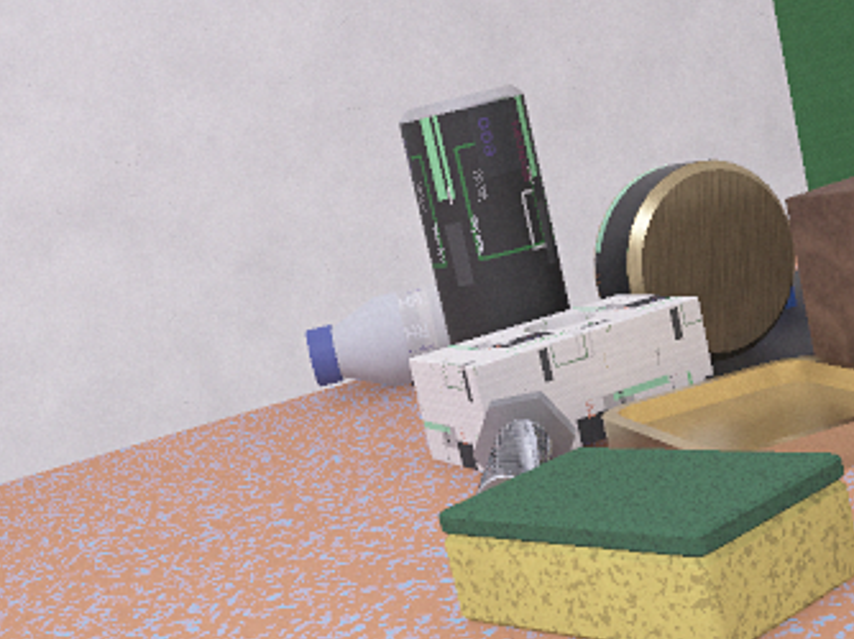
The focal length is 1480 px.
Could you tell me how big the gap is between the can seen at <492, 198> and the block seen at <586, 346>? 0.9 cm
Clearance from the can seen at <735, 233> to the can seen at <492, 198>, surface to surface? 1.5 cm
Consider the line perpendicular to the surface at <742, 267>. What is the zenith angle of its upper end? 90 degrees
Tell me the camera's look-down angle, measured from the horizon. 7 degrees
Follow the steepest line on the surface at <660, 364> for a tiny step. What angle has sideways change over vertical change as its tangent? 0 degrees
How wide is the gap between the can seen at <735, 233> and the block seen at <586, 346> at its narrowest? 0.7 cm
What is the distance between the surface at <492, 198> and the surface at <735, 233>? 10.9 cm
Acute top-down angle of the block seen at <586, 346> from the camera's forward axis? 67 degrees
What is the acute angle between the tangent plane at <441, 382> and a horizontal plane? 90 degrees
